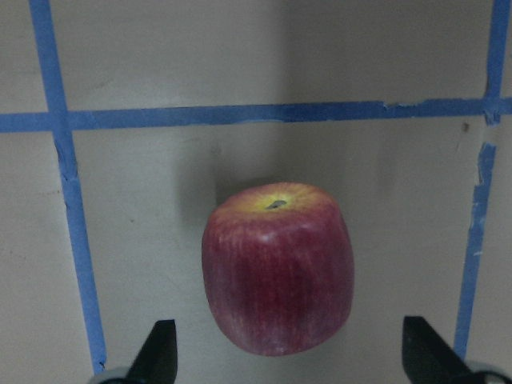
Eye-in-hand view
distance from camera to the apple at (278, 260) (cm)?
I'd estimate 15.2 centimetres.
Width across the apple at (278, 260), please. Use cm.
7.0 centimetres wide.
